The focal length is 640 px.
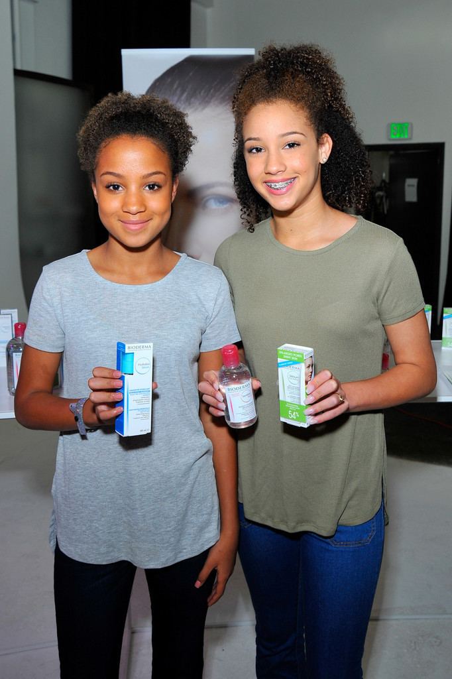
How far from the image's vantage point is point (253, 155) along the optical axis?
1.34 m

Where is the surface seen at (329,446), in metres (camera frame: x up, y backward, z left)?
(-0.22, -1.34, -0.22)

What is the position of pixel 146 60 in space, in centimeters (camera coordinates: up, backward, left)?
(125, -288, 36)

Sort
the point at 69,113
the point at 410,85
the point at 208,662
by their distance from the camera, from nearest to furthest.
the point at 208,662 < the point at 69,113 < the point at 410,85

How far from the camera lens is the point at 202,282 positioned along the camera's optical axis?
4.26 feet

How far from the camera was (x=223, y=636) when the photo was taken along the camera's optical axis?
90.4 inches

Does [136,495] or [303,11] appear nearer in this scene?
[136,495]

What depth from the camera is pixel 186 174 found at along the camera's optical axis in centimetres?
296

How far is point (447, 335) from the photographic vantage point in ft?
8.98

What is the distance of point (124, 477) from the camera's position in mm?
1248

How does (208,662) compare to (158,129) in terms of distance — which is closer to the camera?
(158,129)

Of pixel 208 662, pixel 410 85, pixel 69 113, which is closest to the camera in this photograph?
pixel 208 662

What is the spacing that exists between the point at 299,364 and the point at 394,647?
1577 mm

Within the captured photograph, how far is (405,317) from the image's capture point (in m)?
1.29

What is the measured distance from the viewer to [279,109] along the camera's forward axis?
1.30 meters

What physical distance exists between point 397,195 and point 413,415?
264 cm

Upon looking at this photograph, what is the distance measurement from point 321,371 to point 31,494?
2.94m

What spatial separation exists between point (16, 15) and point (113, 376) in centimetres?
469

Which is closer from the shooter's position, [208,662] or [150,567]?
[150,567]

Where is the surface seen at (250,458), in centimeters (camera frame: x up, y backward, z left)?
(-26, -141, -5)

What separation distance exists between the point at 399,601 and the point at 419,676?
435 millimetres

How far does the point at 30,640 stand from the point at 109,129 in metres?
1.93

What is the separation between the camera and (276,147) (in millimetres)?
1304
